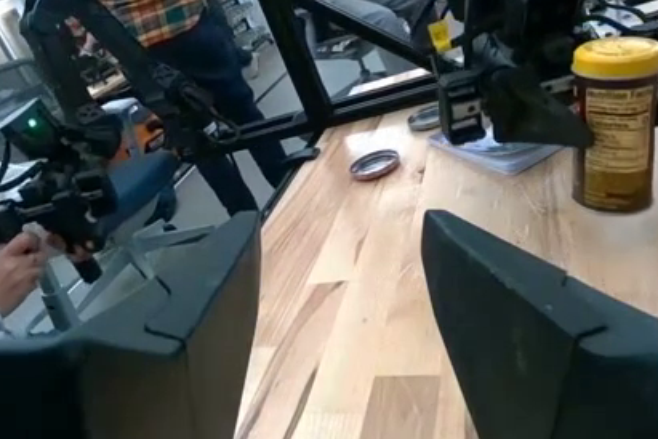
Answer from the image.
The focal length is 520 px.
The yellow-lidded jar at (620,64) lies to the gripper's right.
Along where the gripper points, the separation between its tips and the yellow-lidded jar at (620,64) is 0.214 m.
